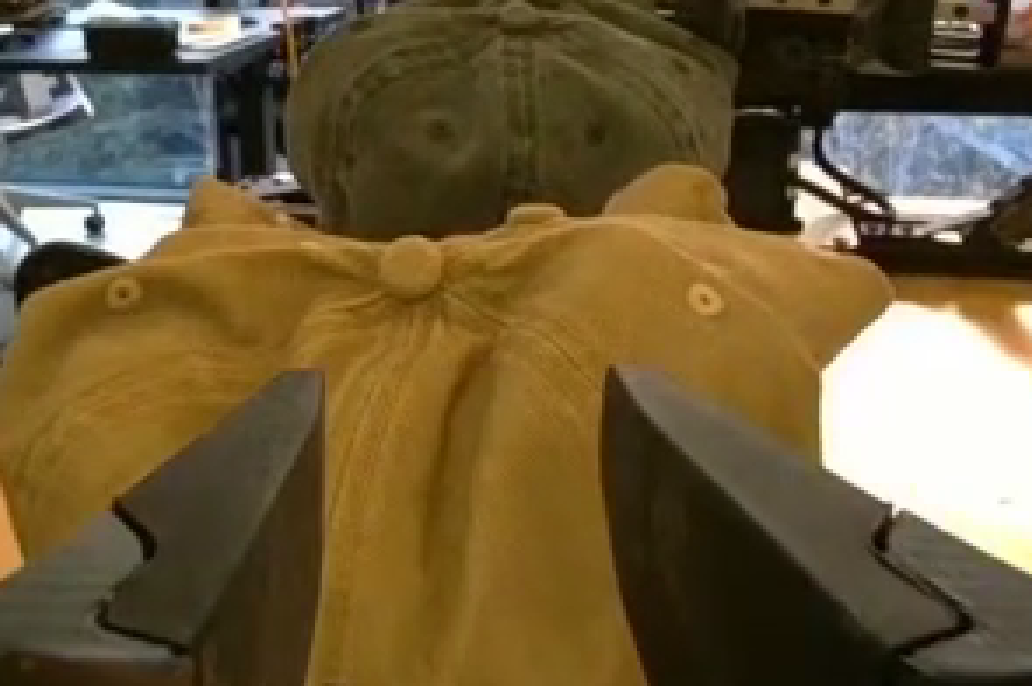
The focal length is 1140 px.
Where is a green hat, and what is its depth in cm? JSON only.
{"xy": [502, 96], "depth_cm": 44.7}
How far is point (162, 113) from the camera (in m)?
3.90
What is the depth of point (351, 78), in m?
0.47
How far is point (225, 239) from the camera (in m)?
0.32
